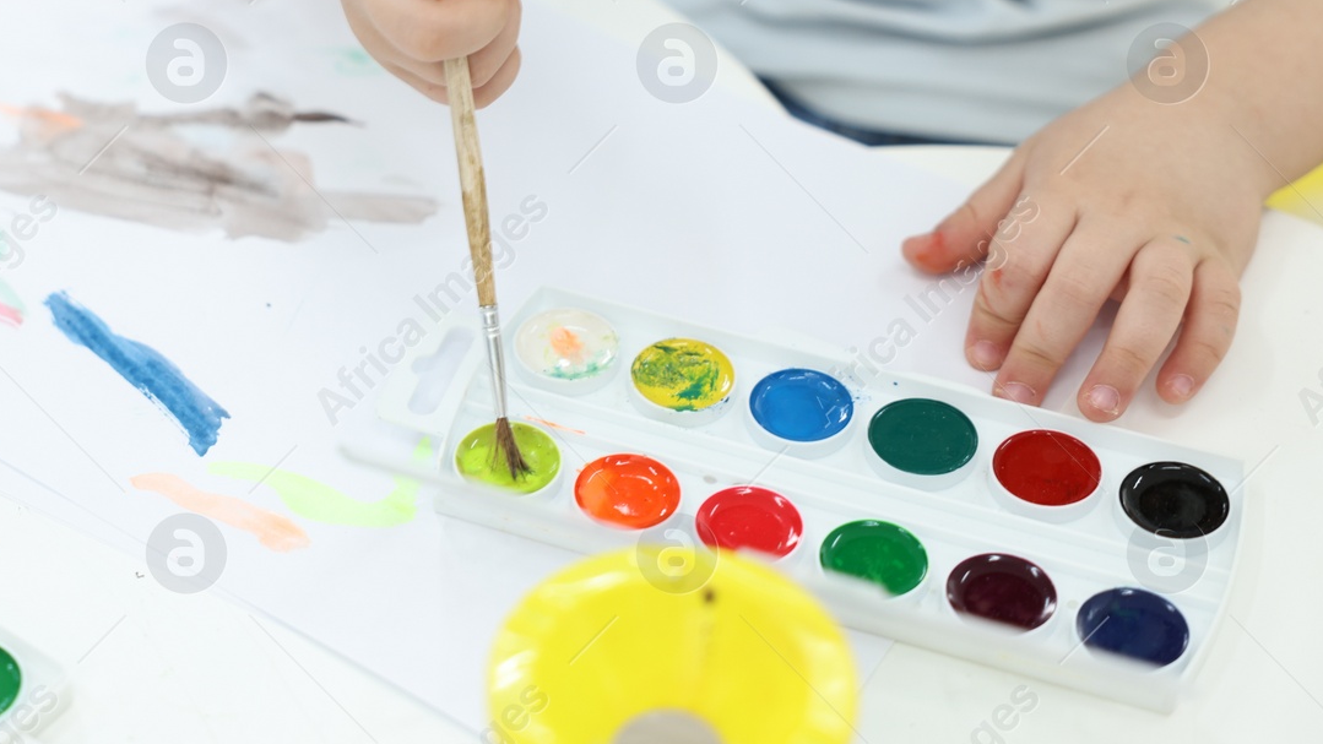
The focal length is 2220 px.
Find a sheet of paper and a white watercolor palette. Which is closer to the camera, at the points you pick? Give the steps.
Sheet of paper: at (253, 256), depth ≈ 55.1 cm
White watercolor palette: at (850, 493), depth ≈ 48.6 cm
Depths: 48.6 < 55.1
Closer: white watercolor palette
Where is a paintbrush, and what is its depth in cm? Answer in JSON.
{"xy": [462, 123], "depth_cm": 48.4}
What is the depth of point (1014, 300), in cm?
52.5
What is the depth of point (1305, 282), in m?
0.543
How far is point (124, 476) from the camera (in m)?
0.501
